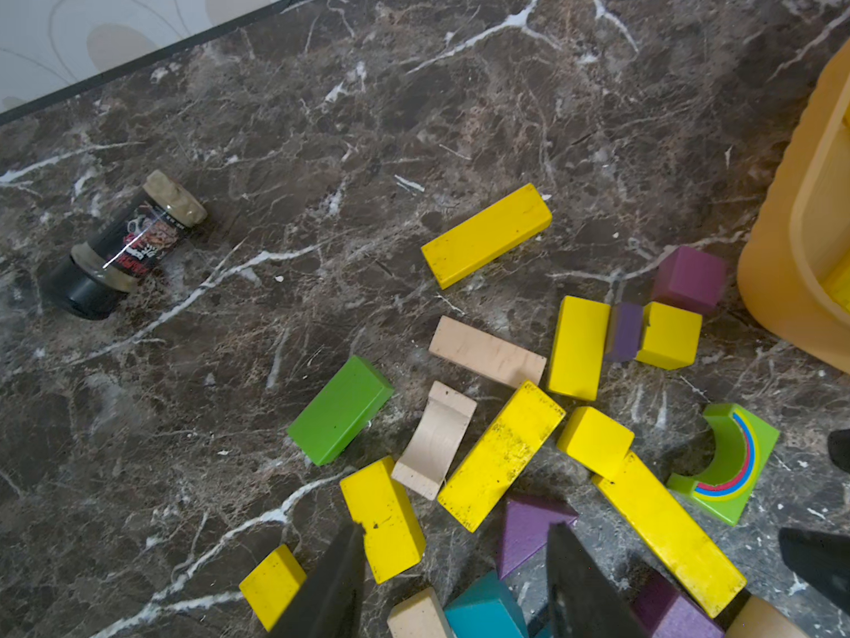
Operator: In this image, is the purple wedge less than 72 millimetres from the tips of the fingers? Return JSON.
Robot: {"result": false}
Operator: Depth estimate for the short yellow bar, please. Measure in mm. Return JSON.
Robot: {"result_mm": 217}
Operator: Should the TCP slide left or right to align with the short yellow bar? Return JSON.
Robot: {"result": "left"}
